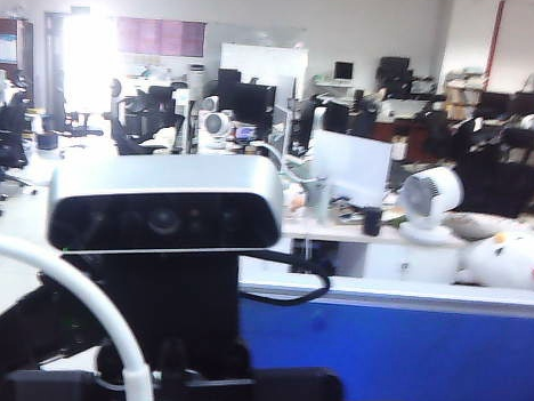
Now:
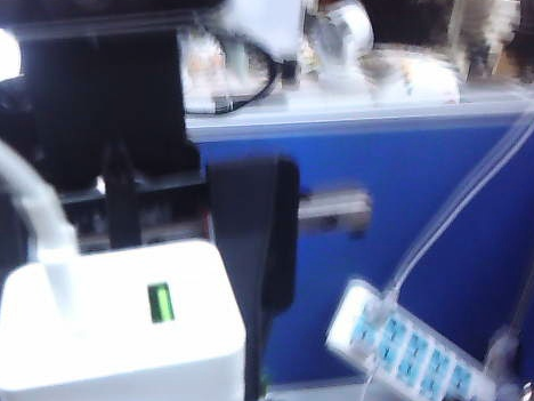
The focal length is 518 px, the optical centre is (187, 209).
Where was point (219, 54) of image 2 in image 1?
[300, 193]
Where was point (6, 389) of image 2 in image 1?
moved
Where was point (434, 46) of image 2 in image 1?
[527, 202]
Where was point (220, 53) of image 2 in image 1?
[301, 192]
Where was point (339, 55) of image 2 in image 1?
[424, 207]
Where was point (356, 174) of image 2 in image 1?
[431, 352]
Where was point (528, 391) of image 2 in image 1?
out of view
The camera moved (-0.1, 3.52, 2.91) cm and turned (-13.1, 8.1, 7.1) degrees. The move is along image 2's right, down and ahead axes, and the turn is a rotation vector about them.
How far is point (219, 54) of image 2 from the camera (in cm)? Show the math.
Same point in image 1: (300, 193)
Lens distortion: small
With the camera's turn undone = (300, 193) rotated by (13.1, -8.1, -7.1) degrees = (217, 63)
Disparity in y = 63 - 54 = 9 px, too small to triangulate
Depth: about 240.9 cm
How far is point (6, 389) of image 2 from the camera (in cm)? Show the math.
Same point in image 1: it moved, so can't triangulate
Depth: about 8.1 cm
